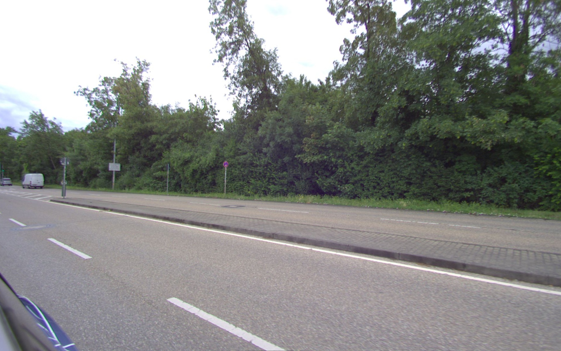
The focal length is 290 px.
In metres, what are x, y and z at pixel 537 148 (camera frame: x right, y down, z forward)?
(10.38, -1.07, 11.96)

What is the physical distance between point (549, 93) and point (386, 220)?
9401 mm

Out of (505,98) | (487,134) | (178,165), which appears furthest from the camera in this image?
(178,165)

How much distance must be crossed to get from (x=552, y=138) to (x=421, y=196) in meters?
5.26

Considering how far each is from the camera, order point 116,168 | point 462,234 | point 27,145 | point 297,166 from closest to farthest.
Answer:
point 462,234 < point 297,166 < point 116,168 < point 27,145

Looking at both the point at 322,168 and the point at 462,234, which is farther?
the point at 322,168

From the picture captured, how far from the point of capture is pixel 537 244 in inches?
250

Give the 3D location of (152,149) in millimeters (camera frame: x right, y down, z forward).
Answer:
(-15742, -3114, 35569)

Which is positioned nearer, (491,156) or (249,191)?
(491,156)

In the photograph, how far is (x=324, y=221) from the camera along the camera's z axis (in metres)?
9.87

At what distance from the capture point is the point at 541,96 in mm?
12191

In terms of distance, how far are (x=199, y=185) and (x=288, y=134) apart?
11.0 metres

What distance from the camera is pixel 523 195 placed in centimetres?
1219

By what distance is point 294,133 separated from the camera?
19074 mm

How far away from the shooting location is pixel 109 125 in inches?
1562

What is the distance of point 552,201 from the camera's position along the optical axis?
11.3 metres

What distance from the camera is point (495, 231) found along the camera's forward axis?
796 centimetres

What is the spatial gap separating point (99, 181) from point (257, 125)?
2883cm

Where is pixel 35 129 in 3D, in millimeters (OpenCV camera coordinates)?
(-51407, -9255, 60440)

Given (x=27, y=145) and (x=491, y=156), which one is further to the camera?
(x=27, y=145)

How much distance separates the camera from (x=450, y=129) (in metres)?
12.0

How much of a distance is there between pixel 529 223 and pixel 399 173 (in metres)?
6.10

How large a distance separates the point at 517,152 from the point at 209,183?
20.4 metres
